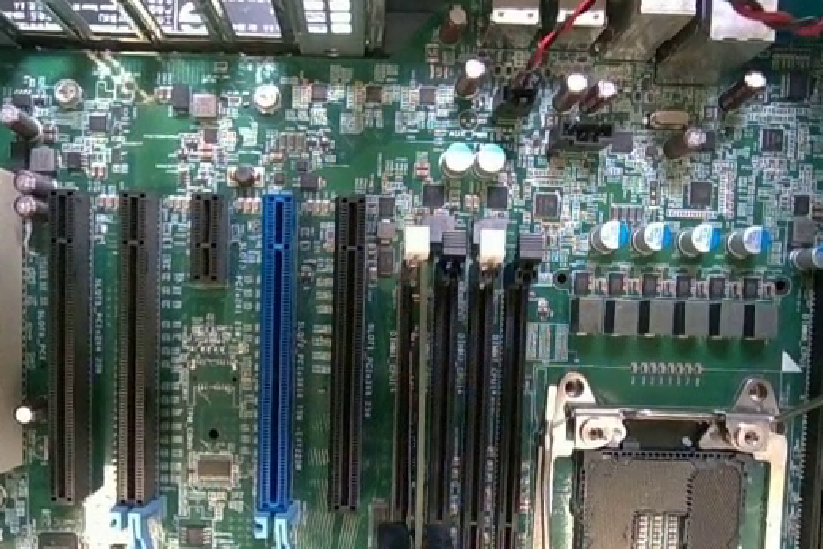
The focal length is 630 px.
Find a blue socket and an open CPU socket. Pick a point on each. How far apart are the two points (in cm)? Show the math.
Blue socket: pixel (276, 349), depth ≈ 17.6 cm
Open CPU socket: pixel (660, 533), depth ≈ 18.8 cm
Difference in the image plane ≈ 12.7 cm
Depth difference = 18.8 − 17.6 = 1.2 cm
Total distance = √(difference in the image plane² + depth difference²) = √(12.7² + 1.2²) = 12.8 cm
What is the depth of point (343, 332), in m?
0.178
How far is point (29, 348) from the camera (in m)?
0.184
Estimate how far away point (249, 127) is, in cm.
18.2
